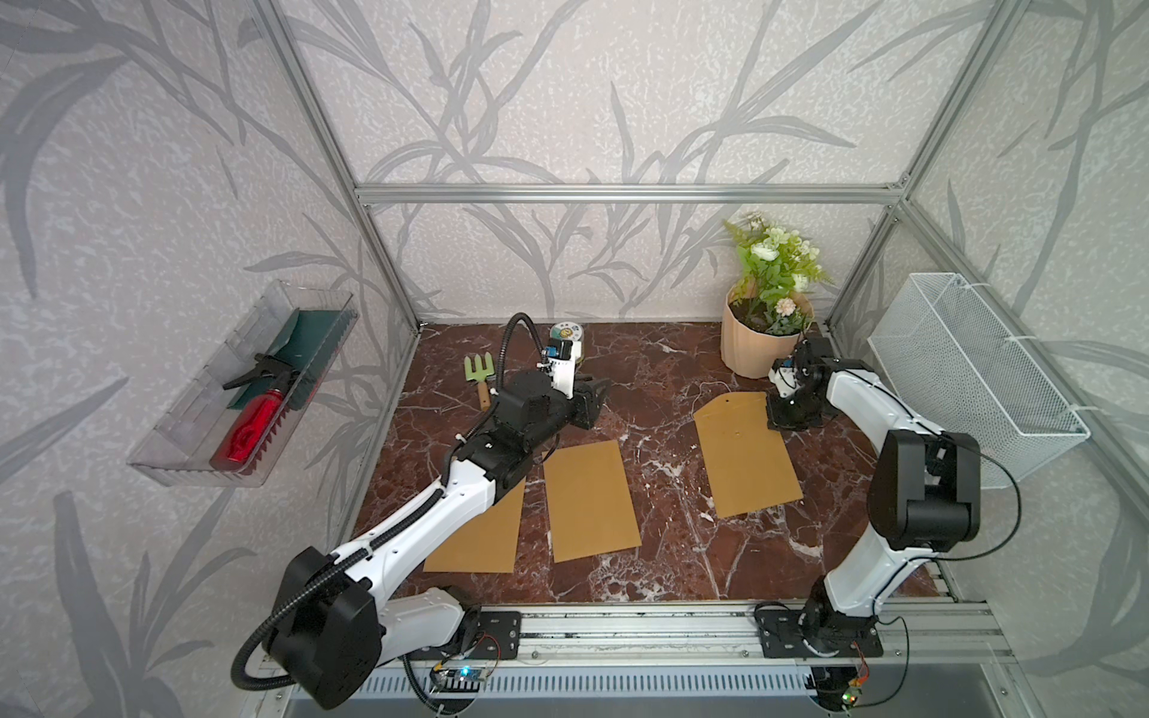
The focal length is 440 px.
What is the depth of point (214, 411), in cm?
64.1
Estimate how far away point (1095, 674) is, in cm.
61.3
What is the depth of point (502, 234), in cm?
106.0
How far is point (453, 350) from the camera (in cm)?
116.9
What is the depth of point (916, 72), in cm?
80.6
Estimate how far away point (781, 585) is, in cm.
80.9
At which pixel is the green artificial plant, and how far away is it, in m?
(779, 268), 0.928 m
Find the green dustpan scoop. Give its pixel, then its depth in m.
(312, 329), 0.770 m
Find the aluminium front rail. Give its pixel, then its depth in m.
(919, 638), 0.754 m
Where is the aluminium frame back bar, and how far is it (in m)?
(892, 193), 0.953 m
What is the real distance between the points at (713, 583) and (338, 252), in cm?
100.6
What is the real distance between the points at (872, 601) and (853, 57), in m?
0.896
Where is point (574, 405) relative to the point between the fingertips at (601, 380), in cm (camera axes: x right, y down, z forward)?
-4.2, 3.5, -8.6
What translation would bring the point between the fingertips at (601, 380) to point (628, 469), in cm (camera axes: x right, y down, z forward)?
5.6, 19.9, 16.9
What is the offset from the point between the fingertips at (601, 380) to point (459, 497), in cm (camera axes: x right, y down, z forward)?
-16.4, 12.4, -25.9
